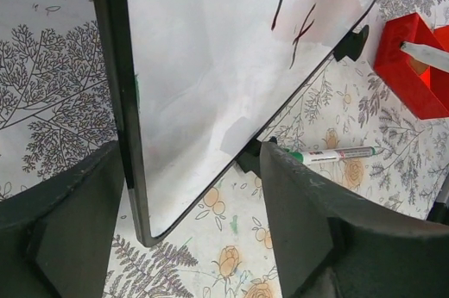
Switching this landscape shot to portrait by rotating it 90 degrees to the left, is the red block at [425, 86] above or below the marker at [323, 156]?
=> above
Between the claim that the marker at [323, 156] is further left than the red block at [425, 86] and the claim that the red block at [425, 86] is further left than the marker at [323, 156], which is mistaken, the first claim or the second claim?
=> the second claim
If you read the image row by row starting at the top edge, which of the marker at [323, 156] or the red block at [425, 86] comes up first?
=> the red block
